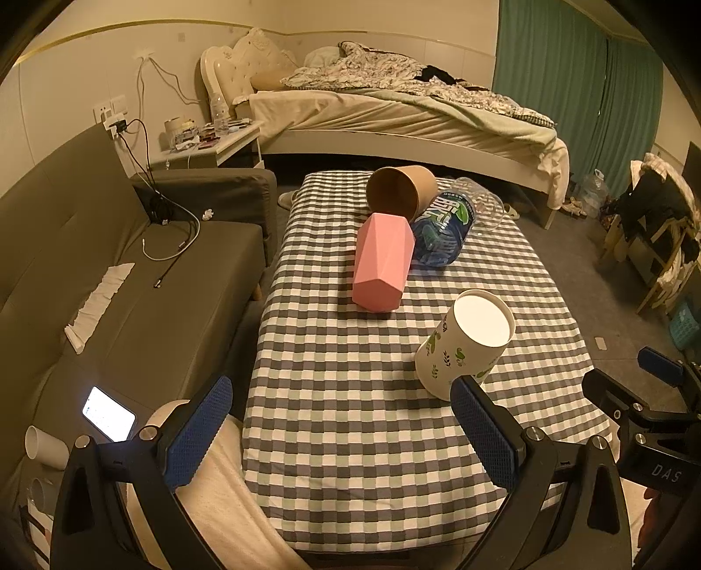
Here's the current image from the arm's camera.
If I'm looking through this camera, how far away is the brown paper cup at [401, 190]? 38.1 centimeters, roughly.
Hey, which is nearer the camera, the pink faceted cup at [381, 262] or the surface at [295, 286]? Should be the pink faceted cup at [381, 262].
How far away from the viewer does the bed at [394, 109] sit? The depth is 108.5 centimeters.
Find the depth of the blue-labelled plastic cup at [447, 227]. The depth is 27.7 centimeters.
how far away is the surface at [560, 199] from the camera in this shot I'd say 114.7 centimeters.
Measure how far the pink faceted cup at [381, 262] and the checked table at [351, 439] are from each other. My estimate is 15.9 centimeters.
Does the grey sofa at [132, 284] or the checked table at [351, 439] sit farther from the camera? It's the grey sofa.
